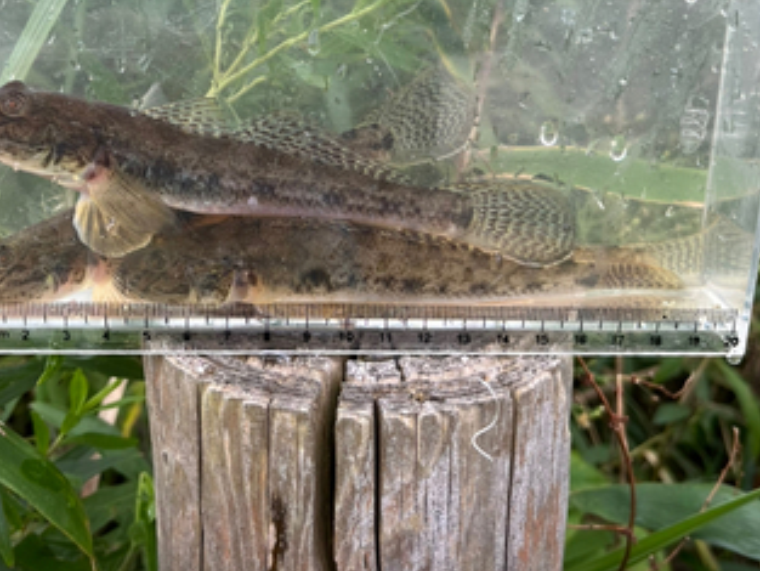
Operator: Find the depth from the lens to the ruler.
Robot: It's about 40.3 cm away.
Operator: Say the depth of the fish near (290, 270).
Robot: Somewhere near 39.3 cm.
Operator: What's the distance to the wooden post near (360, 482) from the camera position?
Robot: Approximately 37.8 cm.
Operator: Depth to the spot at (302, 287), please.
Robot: Around 39.5 cm.
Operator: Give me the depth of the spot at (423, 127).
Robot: It's roughly 38.7 cm from the lens.
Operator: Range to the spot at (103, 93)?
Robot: It's roughly 38.2 cm from the lens.
